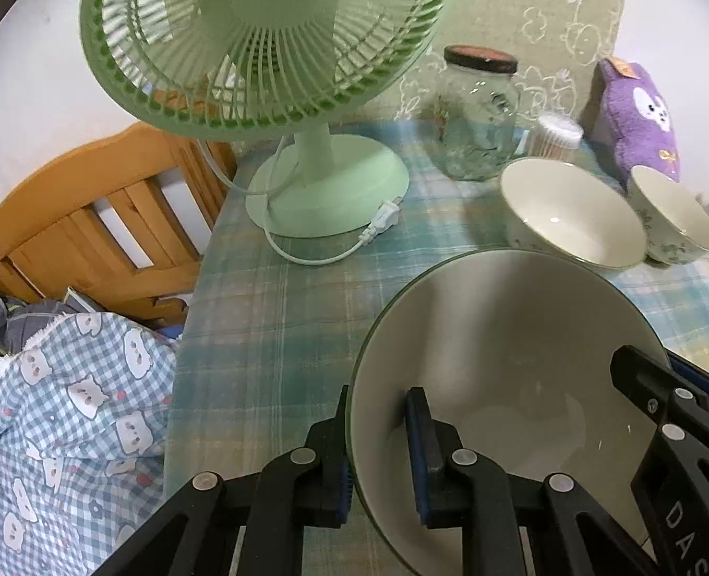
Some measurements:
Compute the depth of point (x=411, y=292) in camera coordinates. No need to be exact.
11 cm
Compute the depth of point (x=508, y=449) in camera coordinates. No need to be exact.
12 cm
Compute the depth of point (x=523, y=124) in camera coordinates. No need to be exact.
38 cm
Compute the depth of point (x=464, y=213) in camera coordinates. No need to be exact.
28 cm
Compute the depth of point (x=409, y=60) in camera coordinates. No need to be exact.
17 cm
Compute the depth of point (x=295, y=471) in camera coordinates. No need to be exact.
7 cm
